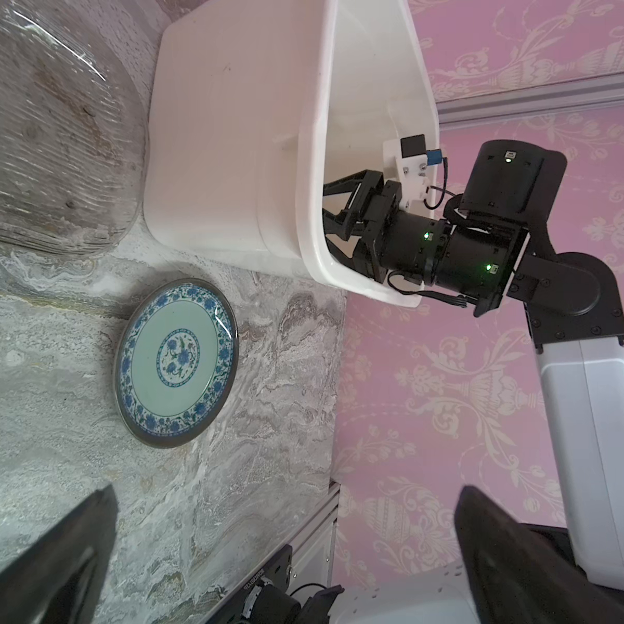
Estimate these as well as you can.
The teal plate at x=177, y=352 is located 27.4 cm from the end effector's fingertips.
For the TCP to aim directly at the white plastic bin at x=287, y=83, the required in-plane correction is 0.4 cm right and 10.5 cm up.
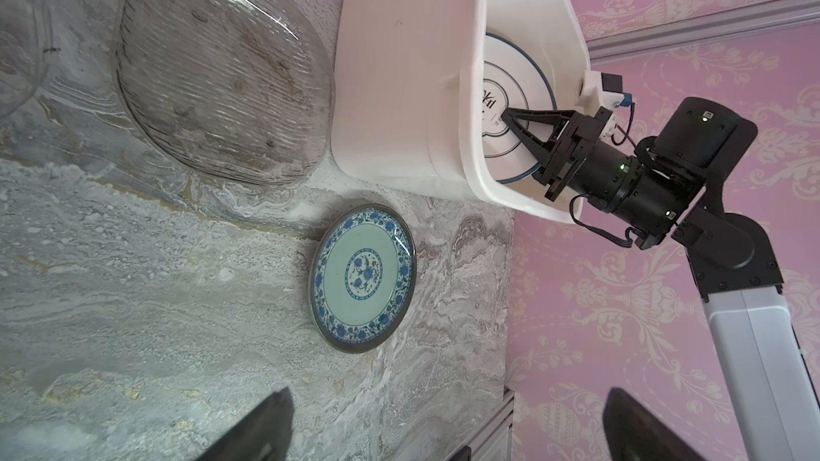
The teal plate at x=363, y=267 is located 28.5 cm from the end effector's fingertips.
